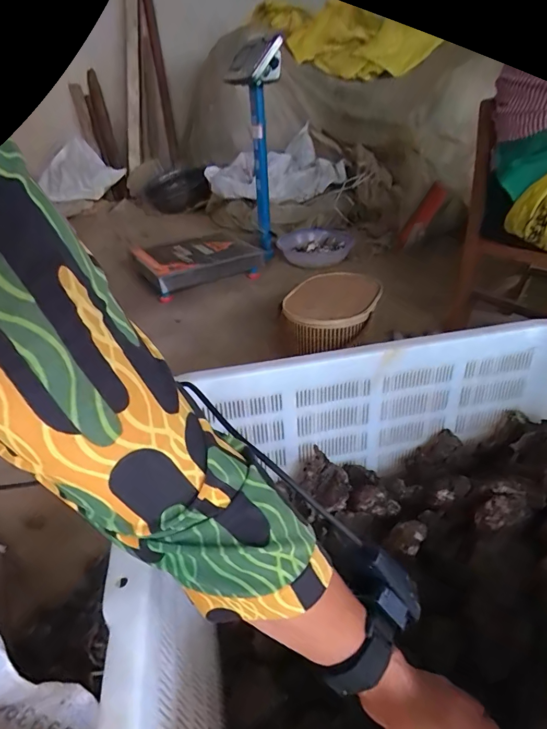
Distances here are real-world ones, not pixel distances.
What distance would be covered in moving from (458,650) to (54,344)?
505 millimetres

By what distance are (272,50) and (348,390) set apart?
118.6 cm

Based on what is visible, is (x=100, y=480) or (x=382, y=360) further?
(x=382, y=360)

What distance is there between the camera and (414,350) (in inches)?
21.78

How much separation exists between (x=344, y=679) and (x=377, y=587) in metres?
0.061

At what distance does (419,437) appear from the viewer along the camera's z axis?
63.9 centimetres

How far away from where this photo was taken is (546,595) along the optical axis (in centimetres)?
41.8

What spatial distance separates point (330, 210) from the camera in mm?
1889

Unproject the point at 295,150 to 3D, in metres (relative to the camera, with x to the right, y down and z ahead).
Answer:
(0.115, -1.112, 2.114)

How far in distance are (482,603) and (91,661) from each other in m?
0.450

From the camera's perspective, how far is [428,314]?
127.6 centimetres

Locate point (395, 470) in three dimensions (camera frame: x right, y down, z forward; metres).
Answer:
(0.193, 0.167, 0.644)

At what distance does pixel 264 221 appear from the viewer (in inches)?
63.40

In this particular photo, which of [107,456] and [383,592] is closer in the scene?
[107,456]

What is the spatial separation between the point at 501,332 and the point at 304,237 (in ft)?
3.927

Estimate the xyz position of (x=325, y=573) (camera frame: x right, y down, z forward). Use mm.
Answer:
(33, 133, 259)

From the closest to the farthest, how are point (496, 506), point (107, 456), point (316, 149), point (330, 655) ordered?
point (107, 456) < point (330, 655) < point (496, 506) < point (316, 149)

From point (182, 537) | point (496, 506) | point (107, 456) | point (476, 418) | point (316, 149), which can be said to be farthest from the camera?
point (316, 149)

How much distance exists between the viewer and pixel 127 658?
0.878ft

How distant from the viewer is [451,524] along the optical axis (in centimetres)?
50.8

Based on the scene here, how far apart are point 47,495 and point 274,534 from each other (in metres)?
0.625

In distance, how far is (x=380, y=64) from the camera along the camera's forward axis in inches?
81.39

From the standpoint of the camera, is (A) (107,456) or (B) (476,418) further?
(B) (476,418)
